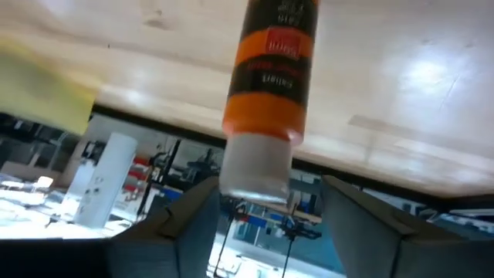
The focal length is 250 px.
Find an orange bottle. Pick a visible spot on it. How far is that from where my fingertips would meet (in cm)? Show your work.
Where the fingertips would meet: at (272, 185), depth ≈ 11.0 cm
Orange bottle: at (268, 93), depth ≈ 9.1 cm
Ahead = object depth - fingertip depth = 9.1 - 11.0 = -1.9 cm
Right of the fingertips ≈ -0.3 cm
Down from the fingertips ≈ -3.6 cm
Total distance = sqrt(ahead^2 + right^2 + down^2) = sqrt((-1.9)^2 + (-0.3)^2 + (-3.6)^2) = 4.1 cm
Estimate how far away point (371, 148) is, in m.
0.281
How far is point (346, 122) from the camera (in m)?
0.237
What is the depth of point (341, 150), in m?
0.317
